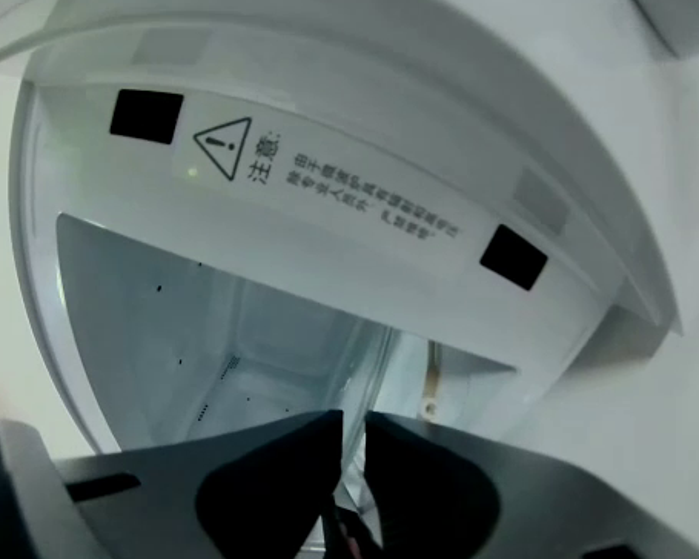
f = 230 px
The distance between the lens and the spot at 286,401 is 13.6 inches.
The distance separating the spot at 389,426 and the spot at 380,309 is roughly 2.2 inches.
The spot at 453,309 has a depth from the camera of 2.5 inches.
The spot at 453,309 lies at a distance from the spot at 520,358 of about 1.7 inches.
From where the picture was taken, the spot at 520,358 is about 2.9 inches away.
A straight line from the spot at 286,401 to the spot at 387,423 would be 12.5 inches long.
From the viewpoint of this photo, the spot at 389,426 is 3.2 inches away.
